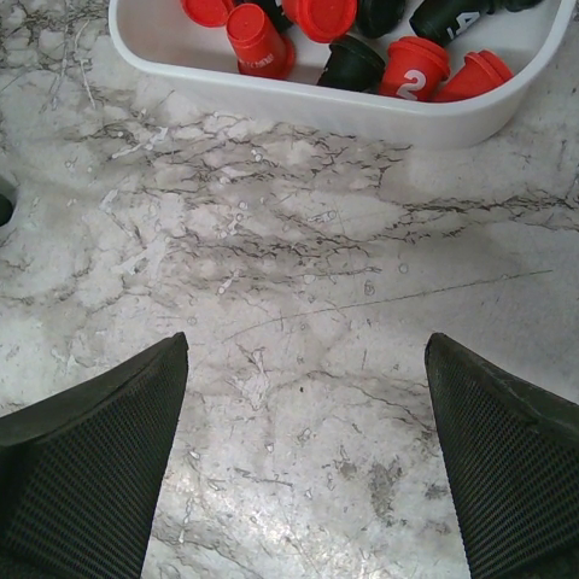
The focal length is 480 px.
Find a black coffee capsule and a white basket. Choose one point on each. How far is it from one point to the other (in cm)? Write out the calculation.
Black coffee capsule: at (355, 66), depth ≈ 25.6 cm
White basket: at (155, 35), depth ≈ 29.7 cm
Gap in the image plane ≈ 13.0 cm
Depth gap = 29.7 − 25.6 = 4.1 cm
Total distance = √(gap in the image plane² + depth gap²) = √(13.0² + 4.1²) = 13.6 cm
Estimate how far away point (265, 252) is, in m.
0.289
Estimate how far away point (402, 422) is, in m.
0.251
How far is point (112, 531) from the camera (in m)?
0.093
